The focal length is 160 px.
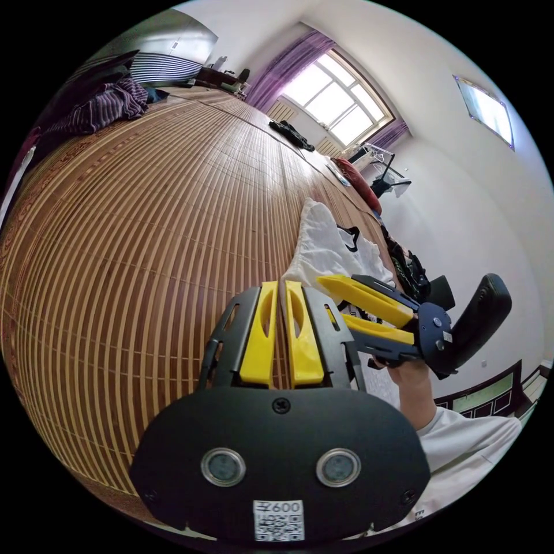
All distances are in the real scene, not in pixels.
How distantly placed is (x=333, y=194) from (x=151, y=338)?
1031mm

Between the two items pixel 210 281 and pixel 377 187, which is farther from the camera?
pixel 377 187

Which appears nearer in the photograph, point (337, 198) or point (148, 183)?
point (148, 183)

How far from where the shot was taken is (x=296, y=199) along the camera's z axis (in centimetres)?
50.1

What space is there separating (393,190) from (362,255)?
13.820 ft

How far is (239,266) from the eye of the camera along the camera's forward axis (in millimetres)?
255

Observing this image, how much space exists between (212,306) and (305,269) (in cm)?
17.7

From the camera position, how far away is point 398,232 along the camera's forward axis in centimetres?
325.0

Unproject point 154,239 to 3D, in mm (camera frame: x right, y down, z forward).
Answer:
(-168, -57, 174)

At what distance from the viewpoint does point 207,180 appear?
0.922 feet

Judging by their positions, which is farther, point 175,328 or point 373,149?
point 373,149

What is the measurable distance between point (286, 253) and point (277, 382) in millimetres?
248

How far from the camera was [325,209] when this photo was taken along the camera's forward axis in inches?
18.74

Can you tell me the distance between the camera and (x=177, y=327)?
159 millimetres

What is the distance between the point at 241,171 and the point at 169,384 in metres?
0.48

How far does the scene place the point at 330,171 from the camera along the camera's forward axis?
1255mm

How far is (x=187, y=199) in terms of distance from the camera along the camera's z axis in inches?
9.17

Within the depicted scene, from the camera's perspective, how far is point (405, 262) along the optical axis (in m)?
1.13

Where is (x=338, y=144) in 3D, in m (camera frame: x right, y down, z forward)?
(1.811, -4.286, 3.785)

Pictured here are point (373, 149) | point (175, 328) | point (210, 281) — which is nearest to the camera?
point (175, 328)

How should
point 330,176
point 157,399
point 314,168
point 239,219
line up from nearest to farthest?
point 157,399 < point 239,219 < point 314,168 < point 330,176

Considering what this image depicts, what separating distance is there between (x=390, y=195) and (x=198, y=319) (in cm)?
505.1

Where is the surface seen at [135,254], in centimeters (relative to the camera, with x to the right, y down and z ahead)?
(-17.8, -3.4, 15.0)
